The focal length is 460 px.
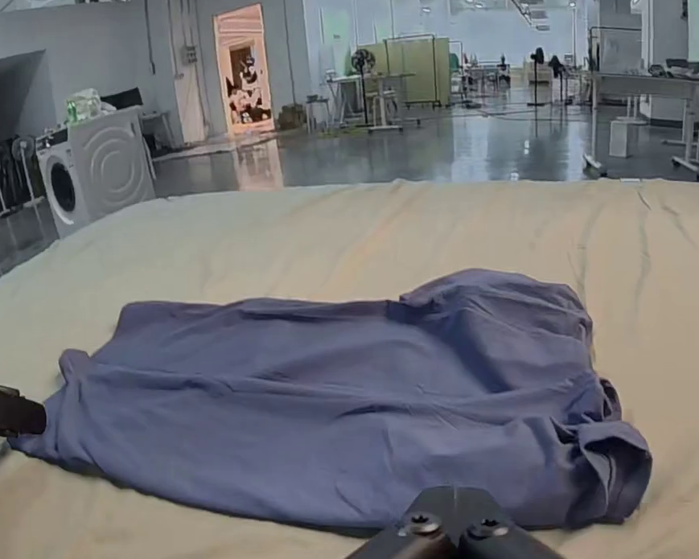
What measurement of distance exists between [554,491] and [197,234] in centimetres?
94.3

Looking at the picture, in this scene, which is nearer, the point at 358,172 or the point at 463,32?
the point at 358,172

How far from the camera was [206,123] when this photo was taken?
8.265 metres

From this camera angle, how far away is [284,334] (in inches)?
21.38

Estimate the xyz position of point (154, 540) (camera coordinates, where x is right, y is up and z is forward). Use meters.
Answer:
(-0.163, -0.196, 0.305)

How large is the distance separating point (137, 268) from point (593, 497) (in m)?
0.887

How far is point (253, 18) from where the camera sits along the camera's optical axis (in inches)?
284.51

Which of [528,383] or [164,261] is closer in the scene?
[528,383]

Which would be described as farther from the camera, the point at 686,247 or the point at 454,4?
the point at 454,4

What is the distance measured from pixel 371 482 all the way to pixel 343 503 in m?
0.028

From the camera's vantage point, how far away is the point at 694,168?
8.533ft

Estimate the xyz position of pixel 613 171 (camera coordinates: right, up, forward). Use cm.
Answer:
(187.2, 81.4, 286.0)

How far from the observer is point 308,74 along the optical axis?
7198 millimetres

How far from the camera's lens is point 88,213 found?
2.641 meters

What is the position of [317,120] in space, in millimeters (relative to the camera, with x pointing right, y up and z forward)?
(-582, 2508, 7035)

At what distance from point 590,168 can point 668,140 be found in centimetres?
201.2

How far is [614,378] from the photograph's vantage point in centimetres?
37.5

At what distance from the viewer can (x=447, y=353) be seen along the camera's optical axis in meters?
0.461

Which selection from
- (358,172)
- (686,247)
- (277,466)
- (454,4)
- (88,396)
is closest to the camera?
(277,466)

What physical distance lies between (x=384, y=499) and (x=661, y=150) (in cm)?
448.4

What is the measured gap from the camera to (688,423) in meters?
0.298

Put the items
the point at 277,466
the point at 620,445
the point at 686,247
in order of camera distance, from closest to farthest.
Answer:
the point at 620,445 → the point at 277,466 → the point at 686,247

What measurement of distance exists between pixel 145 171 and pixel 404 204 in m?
2.613
